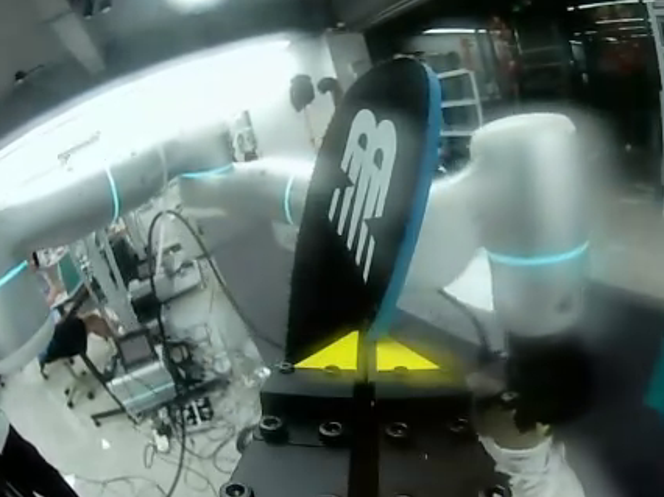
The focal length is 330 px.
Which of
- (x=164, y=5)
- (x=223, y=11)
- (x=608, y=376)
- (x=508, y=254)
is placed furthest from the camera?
(x=223, y=11)

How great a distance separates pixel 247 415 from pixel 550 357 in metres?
1.684

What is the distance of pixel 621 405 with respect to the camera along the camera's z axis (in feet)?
1.097

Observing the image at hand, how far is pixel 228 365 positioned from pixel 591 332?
6.376 ft

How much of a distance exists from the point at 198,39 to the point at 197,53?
211mm

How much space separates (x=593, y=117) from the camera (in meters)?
2.693

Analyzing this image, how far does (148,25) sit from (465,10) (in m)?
4.276

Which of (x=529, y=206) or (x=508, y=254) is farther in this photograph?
(x=508, y=254)

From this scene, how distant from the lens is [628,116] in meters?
2.310

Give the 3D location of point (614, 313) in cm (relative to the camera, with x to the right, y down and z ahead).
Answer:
(59.1, 16.4, 50.1)

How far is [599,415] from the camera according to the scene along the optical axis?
13.65 inches

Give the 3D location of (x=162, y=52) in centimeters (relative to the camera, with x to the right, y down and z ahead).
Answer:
(-239.4, -252.6, 344.7)

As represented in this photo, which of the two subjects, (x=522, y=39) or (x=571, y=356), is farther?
(x=522, y=39)

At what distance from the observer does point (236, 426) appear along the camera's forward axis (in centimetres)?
151.6

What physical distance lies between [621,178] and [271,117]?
4.544 metres

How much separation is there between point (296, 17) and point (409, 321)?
16.262 ft

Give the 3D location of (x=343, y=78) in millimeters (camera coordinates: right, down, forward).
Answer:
(131, -2624, 4635)

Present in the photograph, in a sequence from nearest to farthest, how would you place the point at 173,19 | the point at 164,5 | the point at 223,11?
1. the point at 164,5
2. the point at 173,19
3. the point at 223,11

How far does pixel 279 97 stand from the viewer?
4.307 meters

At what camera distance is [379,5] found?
3.677m

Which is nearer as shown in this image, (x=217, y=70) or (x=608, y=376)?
(x=608, y=376)

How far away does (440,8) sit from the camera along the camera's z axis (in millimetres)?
3467

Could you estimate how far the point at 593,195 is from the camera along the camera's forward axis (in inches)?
94.94
